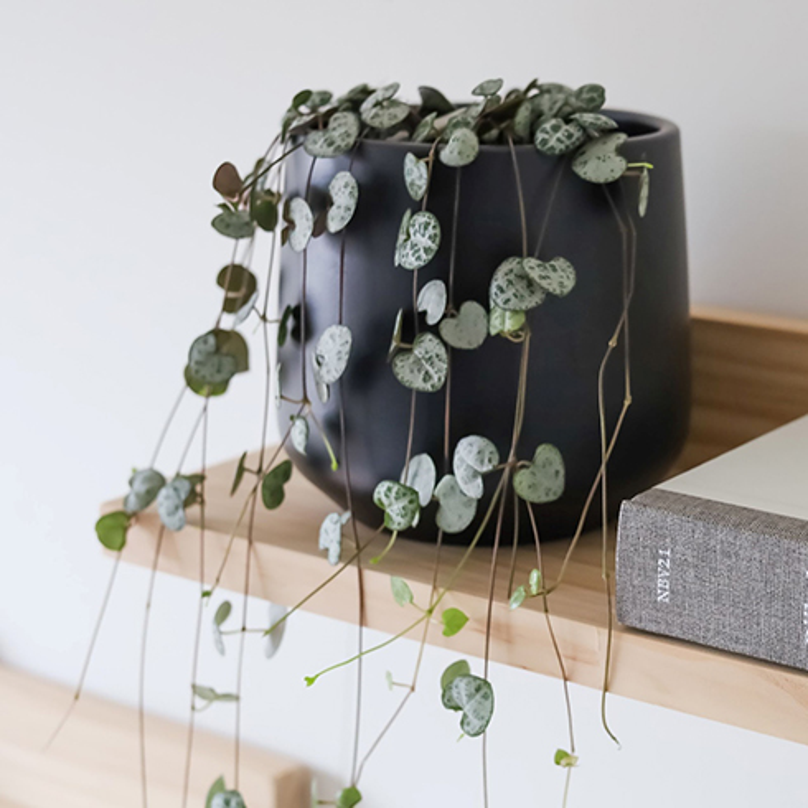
Depth estimate for the plant pot rim, please. No need to be exact.

Around 64 cm

distance from camera to the heart-shaped leaf at (215,361)? No need to be exact.

Around 61 cm

Of the spot at pixel (713,299) and the spot at pixel (450,418), which has the smaller depth?

The spot at pixel (450,418)

is the green leaf at (342,202) closer than 95 cm to the camera
Answer yes or no.

Yes

